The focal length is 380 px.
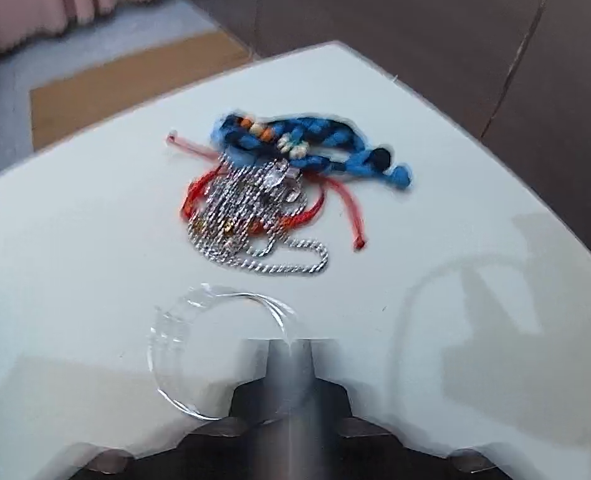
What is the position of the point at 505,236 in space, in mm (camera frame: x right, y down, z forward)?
(103, -2, 169)

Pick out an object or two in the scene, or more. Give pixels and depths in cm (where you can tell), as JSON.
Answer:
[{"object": "white table", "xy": [65, 267], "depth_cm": 14.0}, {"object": "thin silver hoop", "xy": [184, 355]}, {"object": "red cord", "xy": [355, 212]}, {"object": "silver chain", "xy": [259, 224]}, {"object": "blue braided bracelet", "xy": [315, 143]}]

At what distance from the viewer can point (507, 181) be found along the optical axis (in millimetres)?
190

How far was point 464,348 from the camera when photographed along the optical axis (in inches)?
5.37

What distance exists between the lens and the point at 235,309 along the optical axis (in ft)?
0.457

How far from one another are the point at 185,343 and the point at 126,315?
26 mm

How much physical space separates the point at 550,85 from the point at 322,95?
40.8 centimetres

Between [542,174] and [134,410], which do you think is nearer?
[134,410]

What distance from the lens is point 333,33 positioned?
29.44 inches

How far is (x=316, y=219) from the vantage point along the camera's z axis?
0.165m

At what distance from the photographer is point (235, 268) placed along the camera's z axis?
0.149 m

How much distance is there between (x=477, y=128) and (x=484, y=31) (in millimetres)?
161

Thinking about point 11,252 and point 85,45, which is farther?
point 85,45

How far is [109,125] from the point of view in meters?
0.190

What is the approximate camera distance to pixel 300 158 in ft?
0.534

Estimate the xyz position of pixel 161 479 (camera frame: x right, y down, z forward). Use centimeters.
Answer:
(-2.7, 4.8, 6.2)

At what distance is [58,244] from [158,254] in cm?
4.9

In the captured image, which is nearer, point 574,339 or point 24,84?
point 574,339
